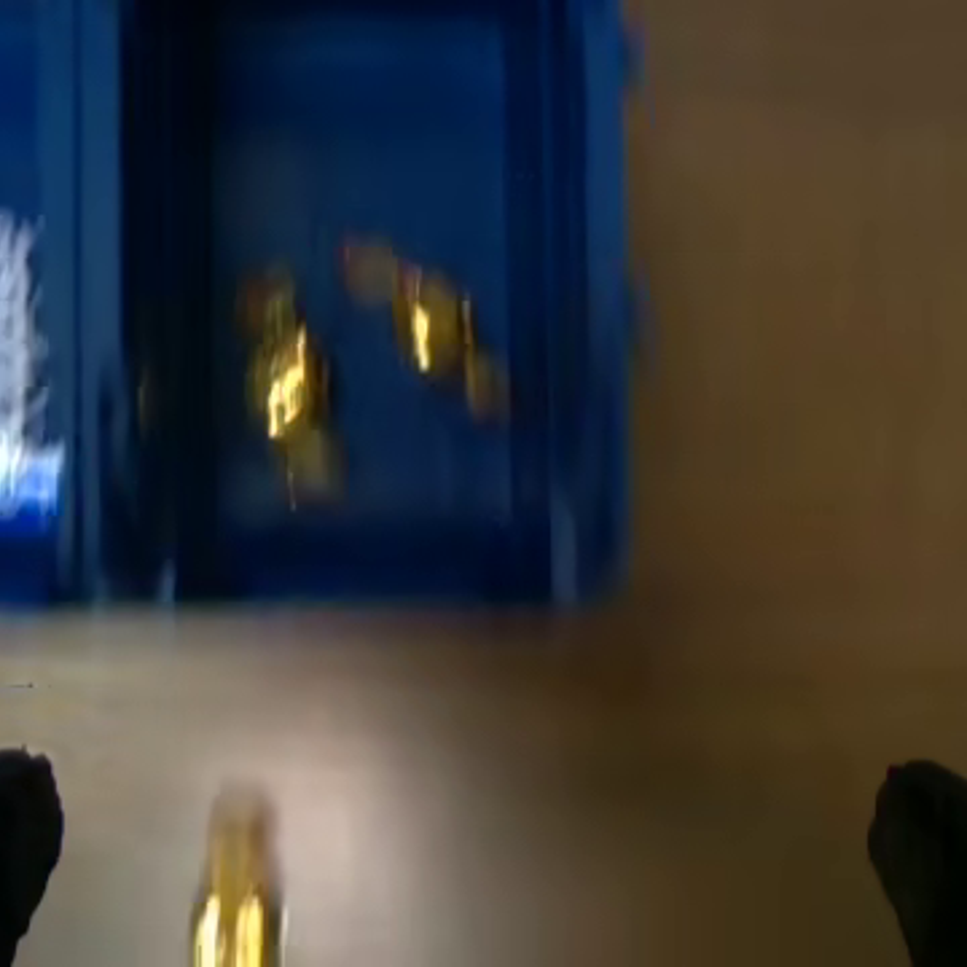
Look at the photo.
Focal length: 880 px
<question>Looking at the image, how far left or right of the fingertips is the gold candy at (390, 283)? Give it in centimetres.</question>
<answer>Should be 2.6 cm to the left.</answer>
<question>From the wrist cam's point of view, where is the gold-wrapped candy at (237, 909) relative to the gripper's aim, horizontally and vertically? Give it in centimetres.</question>
<answer>6.4 cm to the left and 13.4 cm down should do it.</answer>
<question>From the camera, how far is the gold candy at (390, 283)? Give it in centimetres.</question>
<answer>Depth: 24.1 cm.</answer>
